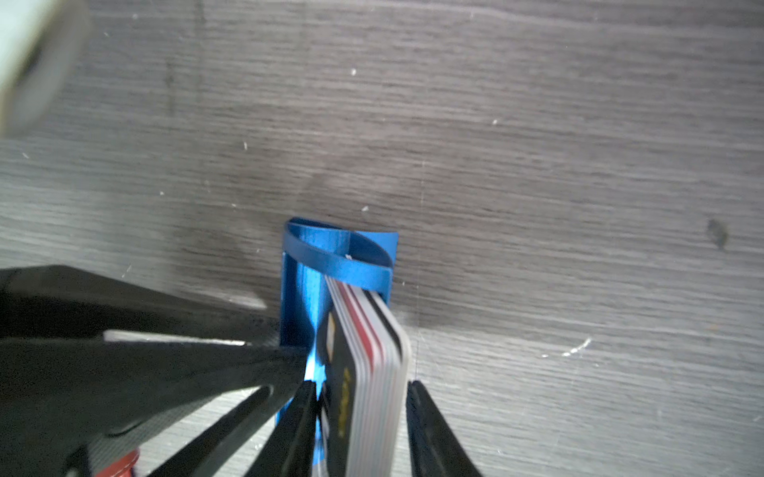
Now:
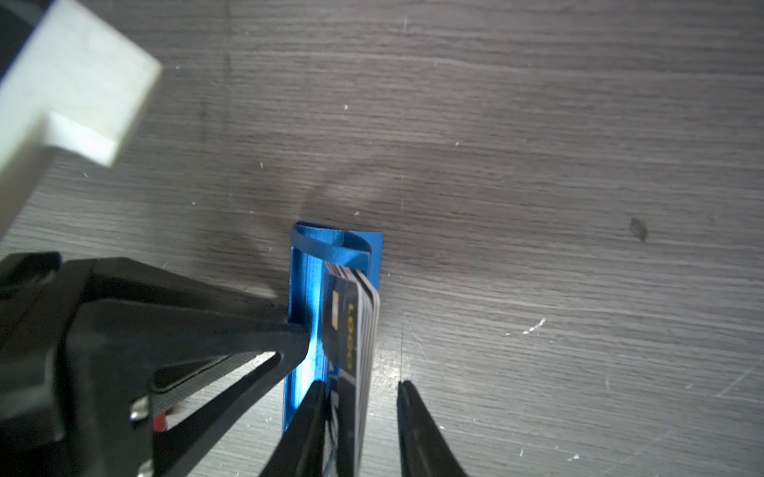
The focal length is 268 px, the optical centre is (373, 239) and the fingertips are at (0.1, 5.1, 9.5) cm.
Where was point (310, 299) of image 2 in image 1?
[307, 315]
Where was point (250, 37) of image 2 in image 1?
out of view
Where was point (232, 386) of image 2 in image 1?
[207, 430]
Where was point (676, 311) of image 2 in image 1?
[752, 332]
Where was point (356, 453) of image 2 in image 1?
out of view
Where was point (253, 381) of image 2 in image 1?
[234, 425]
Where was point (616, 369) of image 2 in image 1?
[672, 398]
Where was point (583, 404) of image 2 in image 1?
[628, 436]
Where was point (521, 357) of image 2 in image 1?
[559, 382]
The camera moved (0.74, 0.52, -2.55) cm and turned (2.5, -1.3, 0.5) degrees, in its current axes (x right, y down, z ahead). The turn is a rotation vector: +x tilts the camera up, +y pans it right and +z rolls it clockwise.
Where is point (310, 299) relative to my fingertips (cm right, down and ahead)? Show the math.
Match in image 1: (307, 315)
Lens distortion: small
Corrected for the turn = (307, 315) rotated by (-2.5, 1.3, -0.5) degrees = (313, 328)
Shift in y = 328 - 299 = 29 px
Pixels from centre = 328 - 239 = 89 px
Depth = (focal length × move down - pixels from centre × move ahead) / shift = (268 × 0.52 - 89 × (-2.55)) / 29 = (139.36 - (-226.95)) / 29 = 366.31 / 29 = 12.6 cm
Right of the camera ≈ -2.9 cm
Down from the camera ≈ 2.6 cm
Offset = (right, down, depth) - fingertips = (-2.9, 2.6, 12.6) - (0.1, 5.1, 9.5) = (-3.0, -2.5, 3.1) cm
Would the fingertips close on that exact spot? no
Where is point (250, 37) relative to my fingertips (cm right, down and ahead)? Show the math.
Match in image 1: out of view, so can't triangulate
Depth ≈ 12.7 cm
Right of the camera ≈ -5.8 cm
Down from the camera ≈ -8.9 cm
Offset = (right, down, depth) - fingertips = (-5.8, -8.9, 12.7) - (0.1, 5.1, 9.5) = (-5.9, -14.0, 3.2) cm
Would the fingertips close on that exact spot? no
